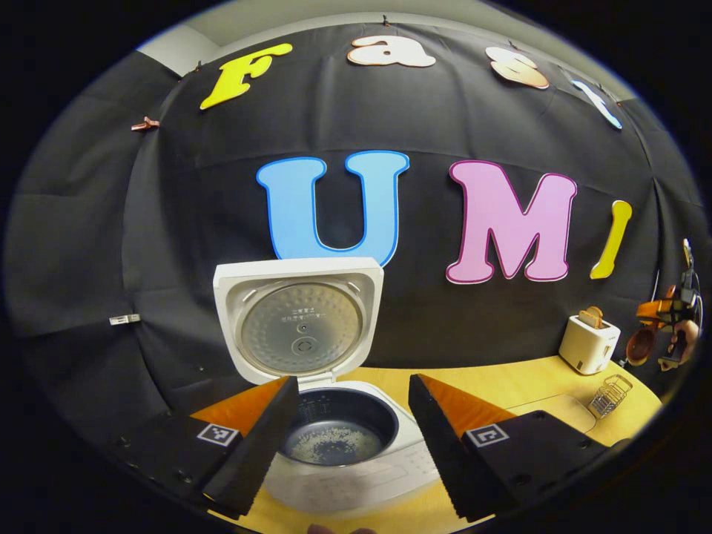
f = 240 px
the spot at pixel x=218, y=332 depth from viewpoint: 24.9in
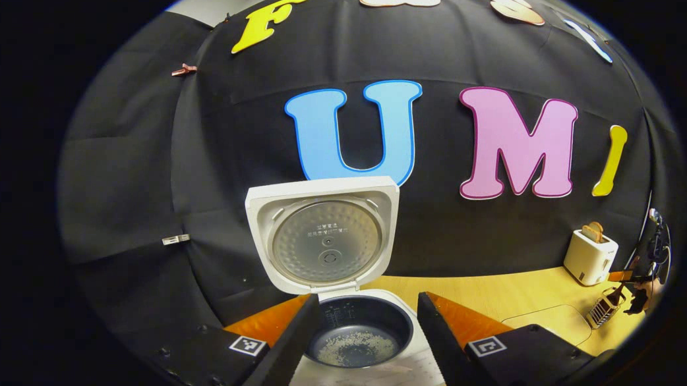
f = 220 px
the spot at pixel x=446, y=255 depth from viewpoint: 21.0in
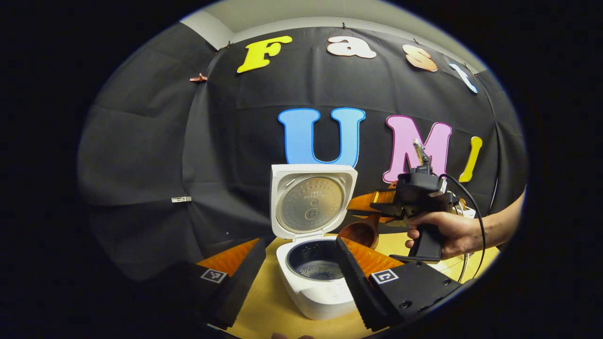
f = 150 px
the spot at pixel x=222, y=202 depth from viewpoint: 26.5in
